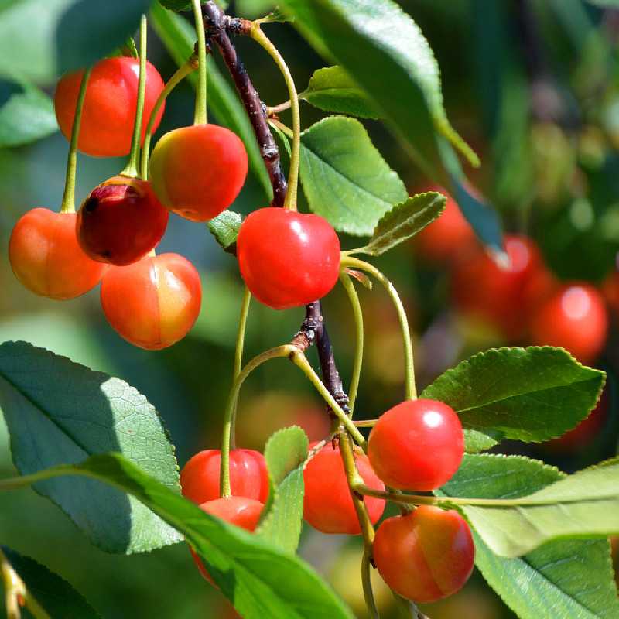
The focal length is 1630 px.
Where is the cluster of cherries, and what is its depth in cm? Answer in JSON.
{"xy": [329, 504], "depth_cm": 29.7}
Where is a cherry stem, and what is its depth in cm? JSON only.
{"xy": [295, 111], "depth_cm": 29.7}
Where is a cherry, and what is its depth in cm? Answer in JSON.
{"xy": [107, 105], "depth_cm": 30.1}
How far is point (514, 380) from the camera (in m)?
0.299
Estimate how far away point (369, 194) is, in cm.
34.2
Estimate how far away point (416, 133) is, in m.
0.237
